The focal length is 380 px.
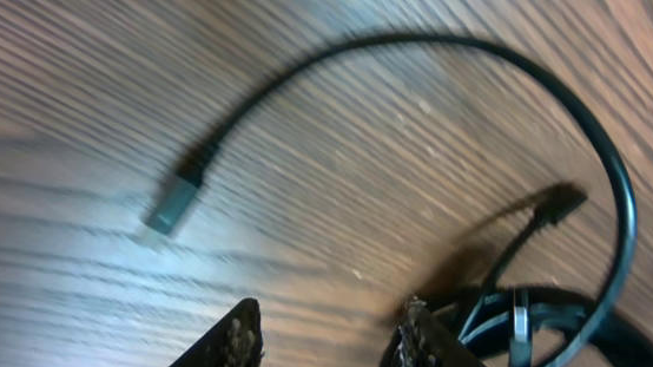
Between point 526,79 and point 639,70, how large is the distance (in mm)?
54

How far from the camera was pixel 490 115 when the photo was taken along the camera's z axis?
0.507 feet

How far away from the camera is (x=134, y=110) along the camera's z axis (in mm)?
132

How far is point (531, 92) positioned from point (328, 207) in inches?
3.76

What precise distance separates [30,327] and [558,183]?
0.782 feet

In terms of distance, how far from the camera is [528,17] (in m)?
0.14

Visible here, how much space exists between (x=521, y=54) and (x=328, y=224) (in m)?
0.10

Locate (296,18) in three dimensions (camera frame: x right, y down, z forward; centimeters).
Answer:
(-1.0, -5.5, 12.8)

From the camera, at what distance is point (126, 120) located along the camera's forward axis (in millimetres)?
133

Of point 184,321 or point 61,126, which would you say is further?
point 184,321

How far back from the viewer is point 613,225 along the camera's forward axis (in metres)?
0.19

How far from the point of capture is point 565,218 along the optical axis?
18.4 centimetres

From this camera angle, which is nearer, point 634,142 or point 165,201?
point 165,201

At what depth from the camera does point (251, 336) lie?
0.284 feet

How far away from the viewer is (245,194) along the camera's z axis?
15.1cm

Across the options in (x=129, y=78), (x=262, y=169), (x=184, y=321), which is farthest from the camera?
(x=184, y=321)

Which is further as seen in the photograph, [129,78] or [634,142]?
[634,142]

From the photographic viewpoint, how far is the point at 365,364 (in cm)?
20.2

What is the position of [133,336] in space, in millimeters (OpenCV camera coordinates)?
(-85, 68, 170)

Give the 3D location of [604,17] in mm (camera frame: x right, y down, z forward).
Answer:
(109, -65, 146)

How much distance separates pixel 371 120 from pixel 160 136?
7.7cm

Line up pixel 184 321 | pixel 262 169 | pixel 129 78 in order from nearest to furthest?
pixel 129 78
pixel 262 169
pixel 184 321

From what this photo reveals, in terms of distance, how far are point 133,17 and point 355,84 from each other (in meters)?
0.07
